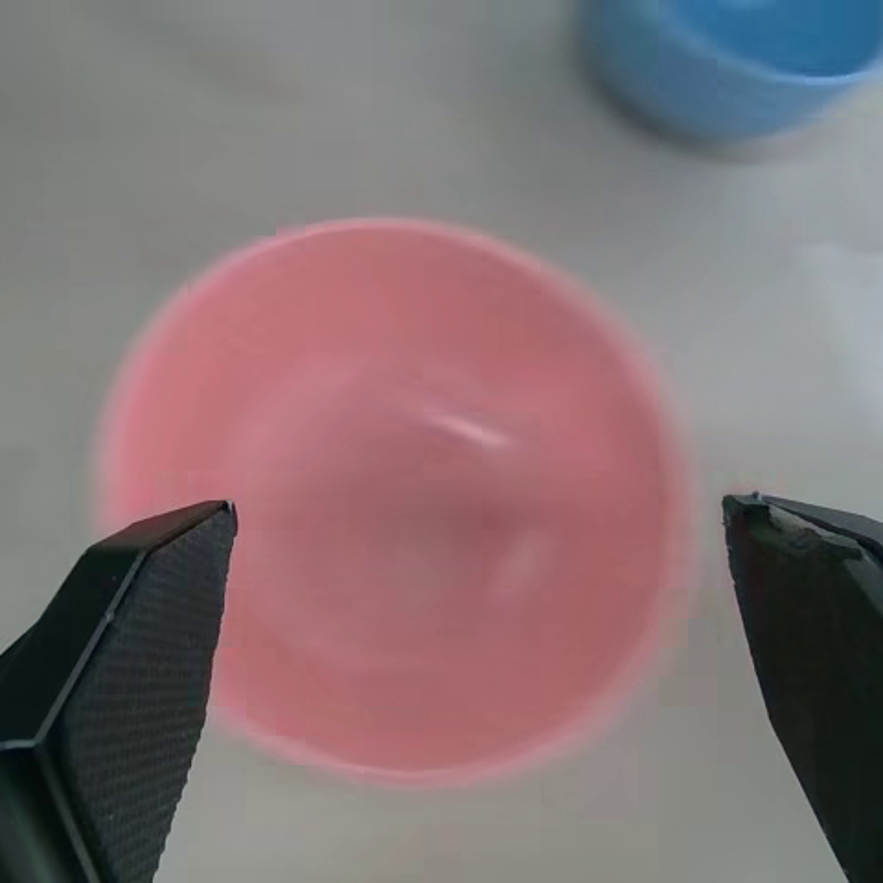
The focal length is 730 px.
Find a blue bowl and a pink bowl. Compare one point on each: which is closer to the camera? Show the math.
Blue bowl: at (714, 68), depth ≈ 24.5 cm
Pink bowl: at (436, 436), depth ≈ 22.3 cm
Compare the depths: 22.3 < 24.5
Closer to the camera: pink bowl
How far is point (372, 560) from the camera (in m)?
0.21
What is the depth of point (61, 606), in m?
0.07
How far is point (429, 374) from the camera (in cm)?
21.6
